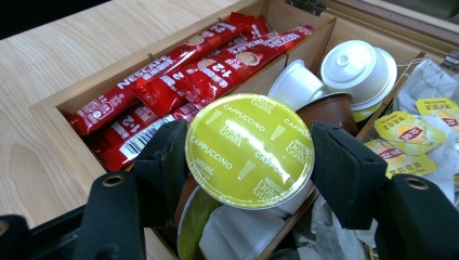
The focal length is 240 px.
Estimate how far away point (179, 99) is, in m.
0.138
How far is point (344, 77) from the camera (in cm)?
16.4
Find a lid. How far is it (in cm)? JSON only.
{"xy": [249, 147], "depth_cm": 8.3}
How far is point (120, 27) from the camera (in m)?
0.324
